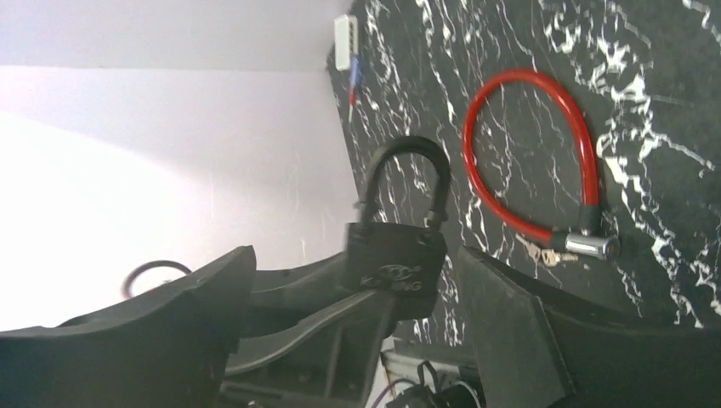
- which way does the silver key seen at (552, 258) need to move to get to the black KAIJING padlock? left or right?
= left
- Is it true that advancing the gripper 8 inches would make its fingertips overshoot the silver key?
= Yes.
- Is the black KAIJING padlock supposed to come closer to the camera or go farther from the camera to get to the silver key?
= farther
